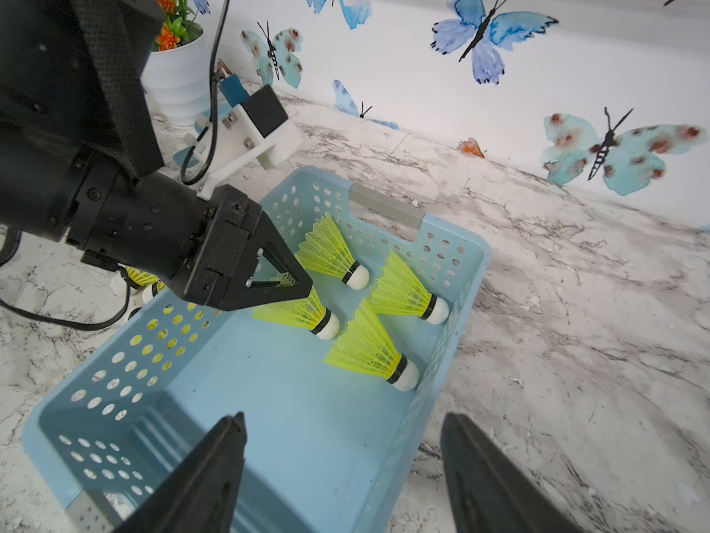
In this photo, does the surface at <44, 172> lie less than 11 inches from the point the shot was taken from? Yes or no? yes
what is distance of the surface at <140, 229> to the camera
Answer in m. 0.145
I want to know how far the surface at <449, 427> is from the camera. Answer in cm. 9.6
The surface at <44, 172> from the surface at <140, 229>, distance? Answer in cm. 4.1
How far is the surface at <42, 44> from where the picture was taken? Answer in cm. 9.4
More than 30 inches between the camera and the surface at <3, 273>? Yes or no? no
